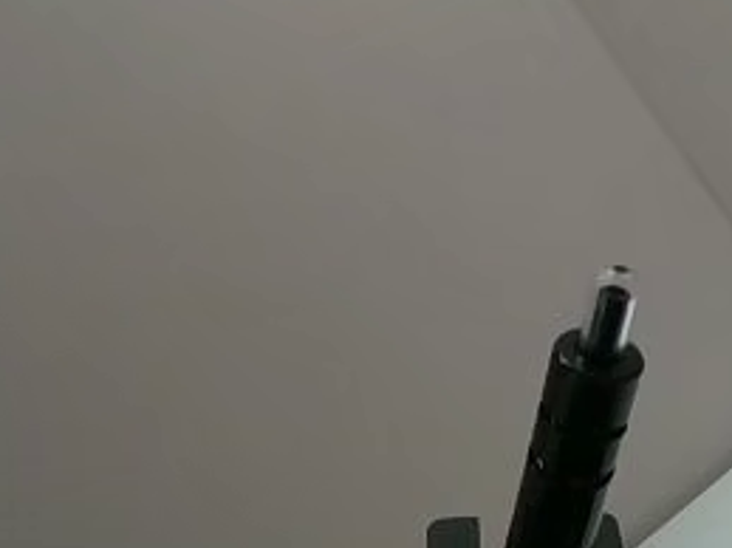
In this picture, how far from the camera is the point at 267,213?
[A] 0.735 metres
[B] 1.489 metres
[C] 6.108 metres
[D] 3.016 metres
[A] 0.735 metres

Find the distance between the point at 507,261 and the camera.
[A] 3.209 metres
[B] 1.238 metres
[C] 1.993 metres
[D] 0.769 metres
[D] 0.769 metres

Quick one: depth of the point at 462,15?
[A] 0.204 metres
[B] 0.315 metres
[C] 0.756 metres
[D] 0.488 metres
[C] 0.756 metres

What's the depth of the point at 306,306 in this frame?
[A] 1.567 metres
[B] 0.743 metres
[B] 0.743 metres

